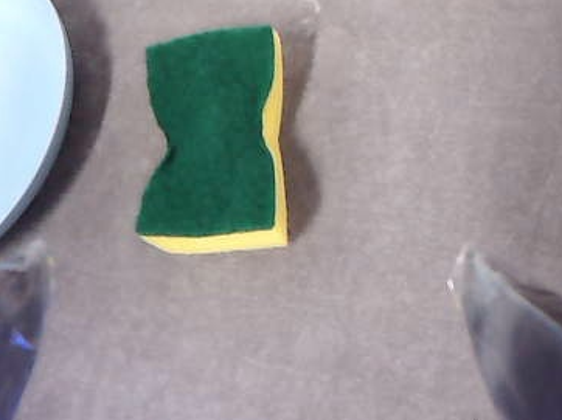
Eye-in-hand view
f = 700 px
gripper has to go left to reach the sponge? Yes
How far ahead of the fingertips, along the approach axis, is the sponge? Use inches. 6.7
